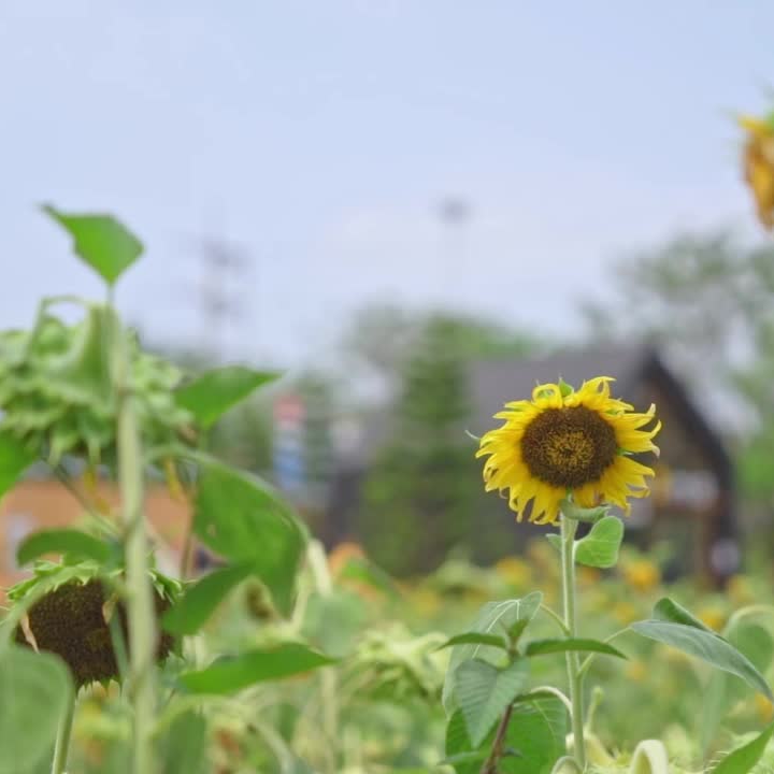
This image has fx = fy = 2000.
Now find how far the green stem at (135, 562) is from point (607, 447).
It's about 0.93 meters.

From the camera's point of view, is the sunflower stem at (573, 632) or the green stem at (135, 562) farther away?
I'd go with the sunflower stem.

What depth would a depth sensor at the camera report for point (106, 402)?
1.58 meters.

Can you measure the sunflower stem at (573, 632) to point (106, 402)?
roughly 0.65 meters

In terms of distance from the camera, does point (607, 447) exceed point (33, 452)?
yes

